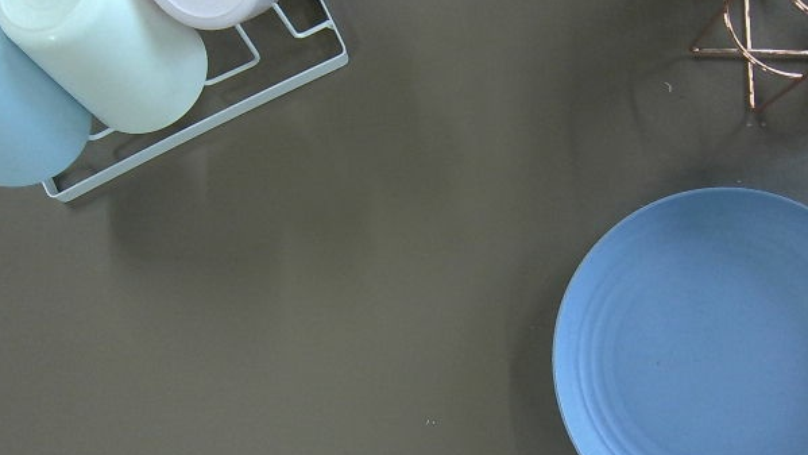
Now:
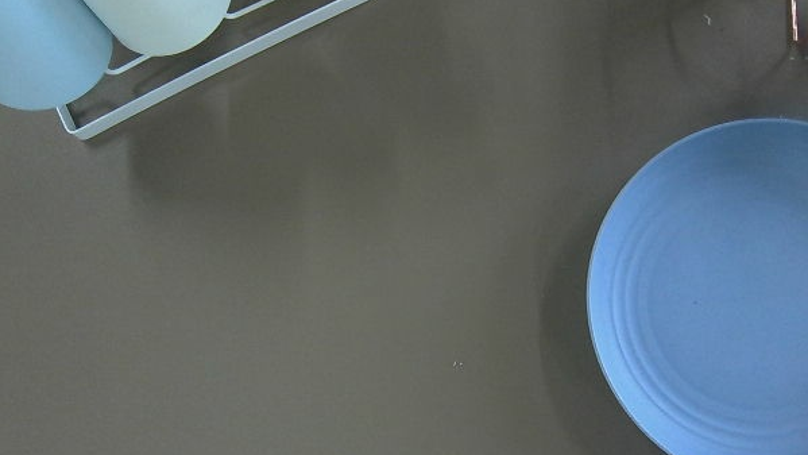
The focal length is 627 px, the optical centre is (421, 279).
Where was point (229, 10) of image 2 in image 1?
[208, 78]
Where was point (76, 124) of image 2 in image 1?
[58, 188]
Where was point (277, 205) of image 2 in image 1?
[253, 267]
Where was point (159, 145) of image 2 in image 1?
[139, 207]
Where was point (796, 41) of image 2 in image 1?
[753, 108]
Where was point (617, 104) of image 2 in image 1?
[582, 169]
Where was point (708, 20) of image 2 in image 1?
[669, 88]
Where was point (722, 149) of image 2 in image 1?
[682, 215]
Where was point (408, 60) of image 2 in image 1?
[380, 125]
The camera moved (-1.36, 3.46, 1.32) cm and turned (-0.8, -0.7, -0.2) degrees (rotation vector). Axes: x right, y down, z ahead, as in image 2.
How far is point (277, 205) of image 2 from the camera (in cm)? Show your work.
In image 1: (253, 267)
Lens distortion: small
With the camera's turn undone = (253, 267) rotated by (0.8, 0.7, 0.2) degrees = (261, 258)
Parallax in y = 258 − 205 = 53 px
Pixels from centre = 258 − 279 = -21 px
Depth = (focal length × move down − pixels from centre × move ahead) / parallax = (627 × 3.46 − (-21) × 1.32) / 53 = (2169.42 − (-27.72)) / 53 = 2197.14 / 53 = 41.5 cm
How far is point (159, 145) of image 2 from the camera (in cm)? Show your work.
In image 1: (139, 207)
Lens distortion: small
With the camera's turn undone = (139, 207) rotated by (0.8, 0.7, 0.2) degrees = (148, 198)
Parallax in y = 198 − 145 = 53 px
Pixels from centre = 198 − 279 = -81 px
Depth = (focal length × move down − pixels from centre × move ahead) / parallax = (627 × 3.46 − (-81) × 1.32) / 53 = (2169.42 − (-106.92)) / 53 = 2276.34 / 53 = 42.9 cm
